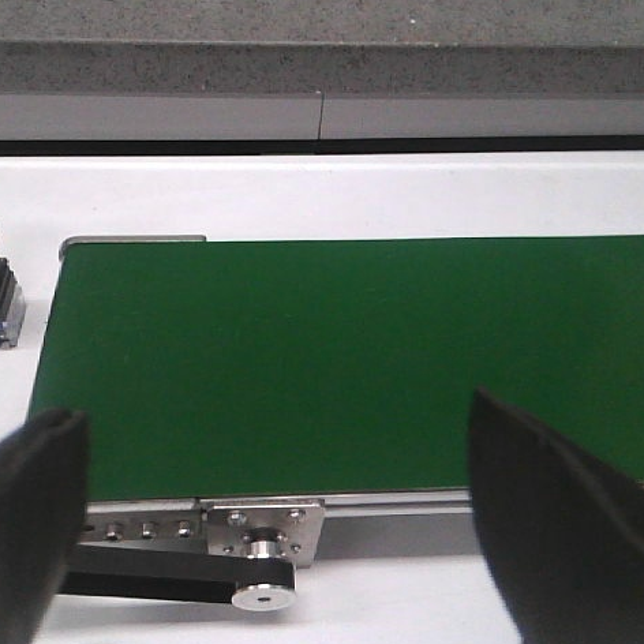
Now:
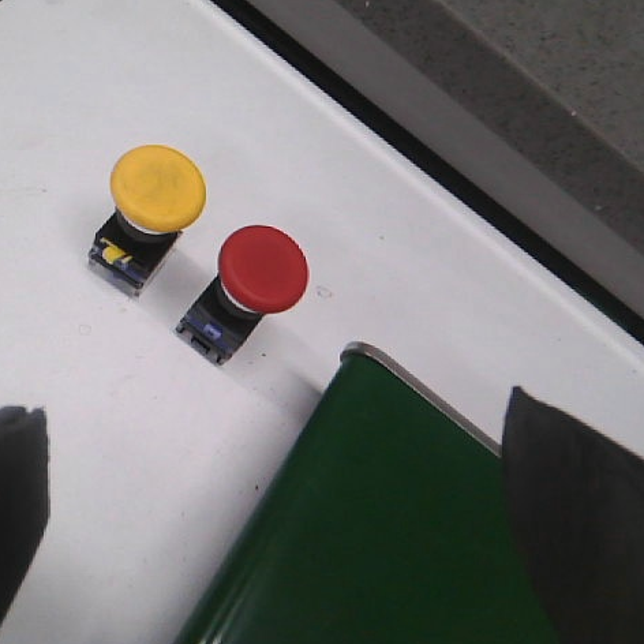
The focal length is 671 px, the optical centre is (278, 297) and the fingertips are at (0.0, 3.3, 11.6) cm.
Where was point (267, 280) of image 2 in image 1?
out of view
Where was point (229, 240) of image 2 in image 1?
out of view
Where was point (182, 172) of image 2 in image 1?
out of view
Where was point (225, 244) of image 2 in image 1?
out of view
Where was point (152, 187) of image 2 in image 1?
out of view
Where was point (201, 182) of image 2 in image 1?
out of view
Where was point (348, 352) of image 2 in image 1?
[63, 250]
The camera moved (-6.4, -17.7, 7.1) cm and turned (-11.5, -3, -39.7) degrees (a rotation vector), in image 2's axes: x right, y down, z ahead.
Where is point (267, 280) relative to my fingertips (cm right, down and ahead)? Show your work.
Match in image 1: out of view, so can't triangulate
Estimated depth ~ 26.8 cm
Right of the camera = (x - centre x) * depth / focal length = (267 - 278) * 26.8 / 671 = -0.4 cm
Down from the camera = (y - centre y) * depth / focal length = (280 - 297) * 26.8 / 671 = -0.7 cm
Offset = (right, down, depth) - fingertips = (-0.4, -0.7, 26.8) - (0.0, 3.3, 11.6) = (-0.4, -4.0, 15.2) cm
If I closed now, would that point be between the fingertips? no
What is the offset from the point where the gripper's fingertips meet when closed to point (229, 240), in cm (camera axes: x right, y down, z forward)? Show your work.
Match in image 1: out of view, so can't triangulate
Estimated depth ~ 27.2 cm
Right of the camera = (x - centre x) * depth / focal length = (229 - 278) * 27.2 / 671 = -2.0 cm
Down from the camera = (y - centre y) * depth / focal length = (240 - 297) * 27.2 / 671 = -2.3 cm
Offset = (right, down, depth) - fingertips = (-2.0, -2.3, 27.2) - (0.0, 3.3, 11.6) = (-2.0, -5.6, 15.6) cm
If I closed now, would that point be between the fingertips? no
